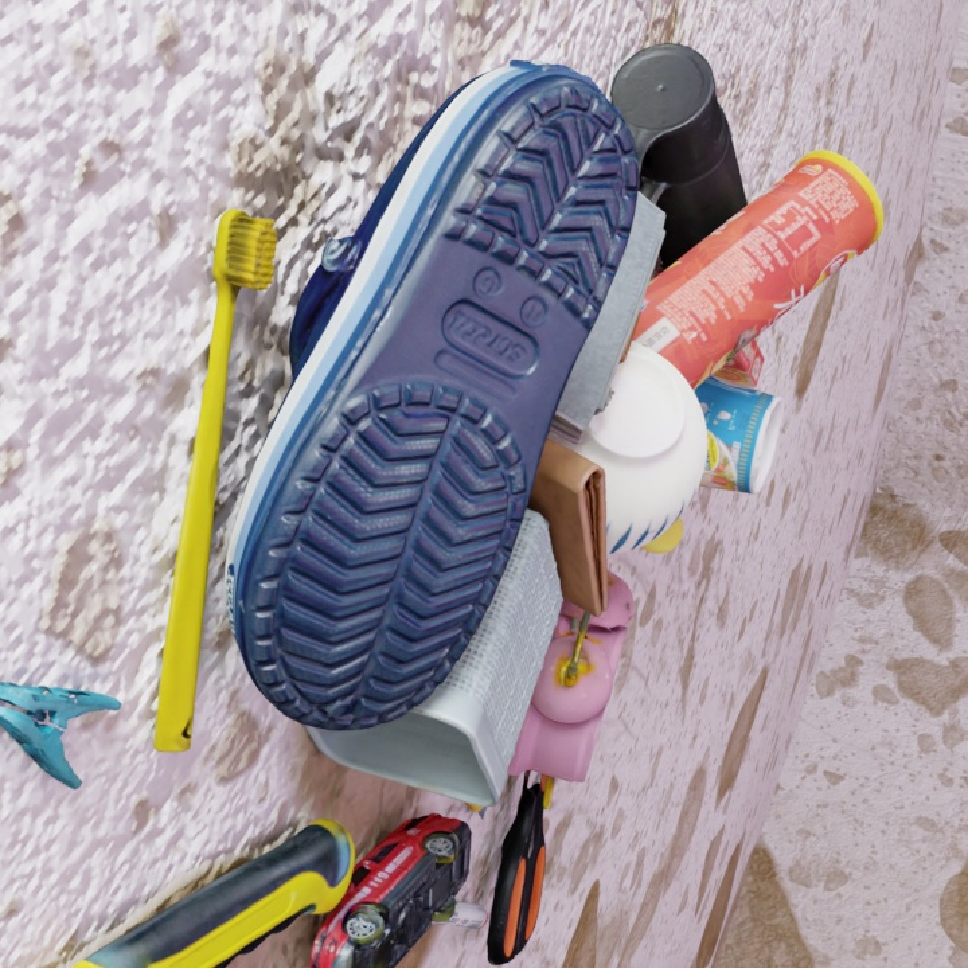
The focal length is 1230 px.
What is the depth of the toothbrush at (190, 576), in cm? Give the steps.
Edge pixels: (248, 214), (179, 750)
True size across the line of sight ≈ 18.4 cm
Size in the image = √((248 − 179)² + (750 − 214)²) = 540 px
Depth = focal length × true size / size in the image = 1230 × 18.4 / 540 = 41.9 cm
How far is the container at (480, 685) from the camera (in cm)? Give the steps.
Edge pixels: (317, 748), (546, 522)
True size across the line of sight ≈ 14.3 cm
Size in the image = √((546 − 317)² + (748 − 522)²) = 322 px
Depth = focal length × true size / size in the image = 1230 × 14.3 / 322 = 54.6 cm
